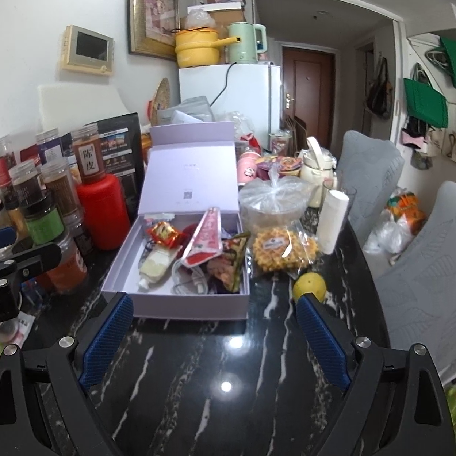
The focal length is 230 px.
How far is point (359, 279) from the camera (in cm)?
36.6
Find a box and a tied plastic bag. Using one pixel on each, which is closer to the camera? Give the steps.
Box: pixel (190, 176), depth ≈ 51.4 cm
Tied plastic bag: pixel (279, 201), depth ≈ 43.0 cm
Compare the depths: 43.0 < 51.4
Closer to the camera: tied plastic bag
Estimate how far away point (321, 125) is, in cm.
327.0
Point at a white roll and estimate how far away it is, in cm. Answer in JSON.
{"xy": [334, 207], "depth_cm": 38.1}
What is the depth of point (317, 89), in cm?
293.4
